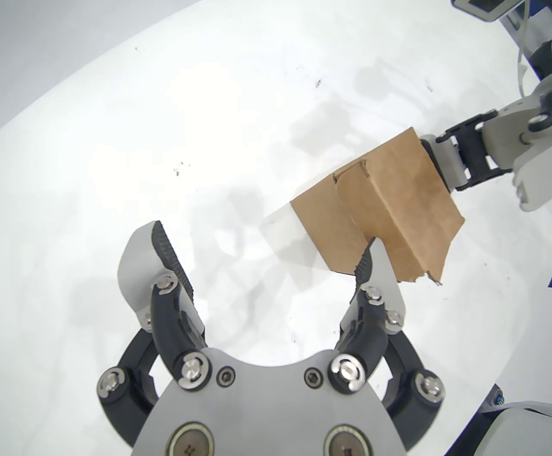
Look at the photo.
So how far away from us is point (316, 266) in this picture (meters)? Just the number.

0.204

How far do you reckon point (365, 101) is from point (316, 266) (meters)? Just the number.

0.197

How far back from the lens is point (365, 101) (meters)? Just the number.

0.230

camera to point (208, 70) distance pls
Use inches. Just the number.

7.8

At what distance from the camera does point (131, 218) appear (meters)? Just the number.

0.174

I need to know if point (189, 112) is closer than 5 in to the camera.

no

